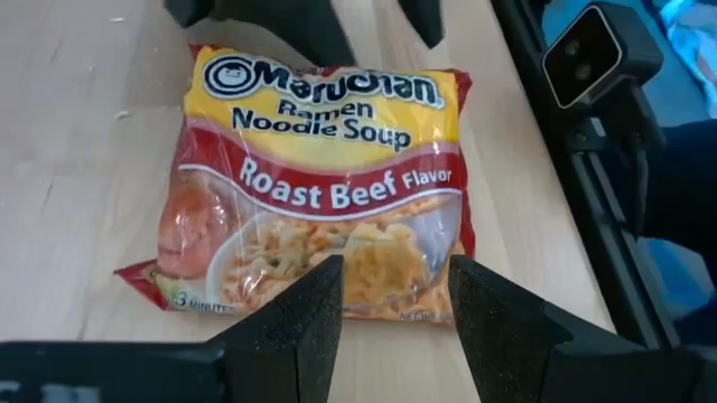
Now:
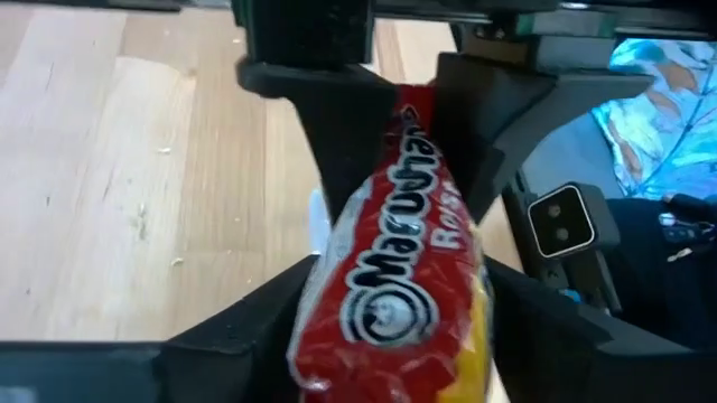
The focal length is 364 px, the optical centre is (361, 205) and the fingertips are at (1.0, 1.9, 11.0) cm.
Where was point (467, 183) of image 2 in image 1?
out of view
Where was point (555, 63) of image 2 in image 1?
out of view
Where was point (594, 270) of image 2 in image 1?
[627, 105]
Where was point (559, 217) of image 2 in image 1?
[578, 53]
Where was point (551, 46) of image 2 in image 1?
out of view
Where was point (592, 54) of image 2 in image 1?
out of view
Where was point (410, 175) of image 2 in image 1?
out of view
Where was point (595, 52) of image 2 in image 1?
out of view
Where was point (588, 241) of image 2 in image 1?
[614, 65]
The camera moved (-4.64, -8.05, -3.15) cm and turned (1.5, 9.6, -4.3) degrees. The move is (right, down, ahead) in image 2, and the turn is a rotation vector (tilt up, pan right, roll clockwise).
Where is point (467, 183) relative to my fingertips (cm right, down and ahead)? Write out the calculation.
Same point in image 1: out of view, so can't triangulate
Estimated depth ≈ 10.9 cm
Right of the camera = (x - centre x) · depth / focal length = (467 - 361) · 10.9 / 364 = 3.2 cm
Down from the camera = (y - centre y) · depth / focal length = (183 - 205) · 10.9 / 364 = -0.7 cm
From the fingertips = (right, down, depth) - fingertips = (3.2, -0.7, 10.9) - (1.0, 1.9, 11.0) = (2.2, -2.6, -0.1) cm
Between the fingers? no
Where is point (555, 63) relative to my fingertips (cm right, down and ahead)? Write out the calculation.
Same point in image 1: out of view, so can't triangulate
Estimated depth ≈ 9.2 cm
Right of the camera = (x - centre x) · depth / focal length = (555 - 361) · 9.2 / 364 = 4.9 cm
Down from the camera = (y - centre y) · depth / focal length = (63 - 205) · 9.2 / 364 = -3.6 cm
From the fingertips = (right, down, depth) - fingertips = (4.9, -3.6, 9.2) - (1.0, 1.9, 11.0) = (3.9, -5.5, -1.8) cm
Between the fingers? no
